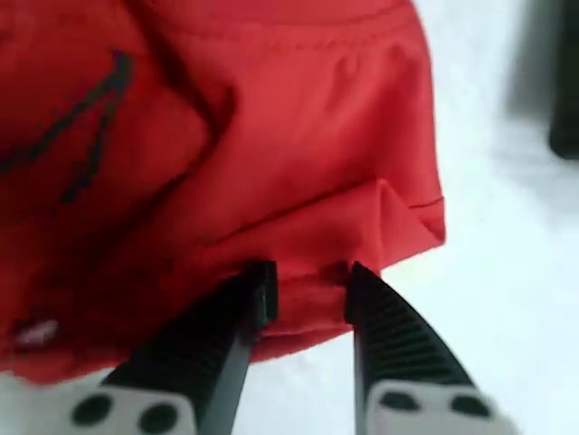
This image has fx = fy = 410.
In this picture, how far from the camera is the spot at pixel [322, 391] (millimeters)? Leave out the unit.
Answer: 169
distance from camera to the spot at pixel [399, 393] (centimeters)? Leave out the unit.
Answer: 8
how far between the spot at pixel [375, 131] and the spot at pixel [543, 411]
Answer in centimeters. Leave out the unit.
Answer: 15
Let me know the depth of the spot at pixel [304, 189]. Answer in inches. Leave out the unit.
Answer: 5
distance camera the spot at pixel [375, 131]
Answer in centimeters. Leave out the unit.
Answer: 11
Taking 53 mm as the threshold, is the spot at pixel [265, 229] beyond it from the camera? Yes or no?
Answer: yes
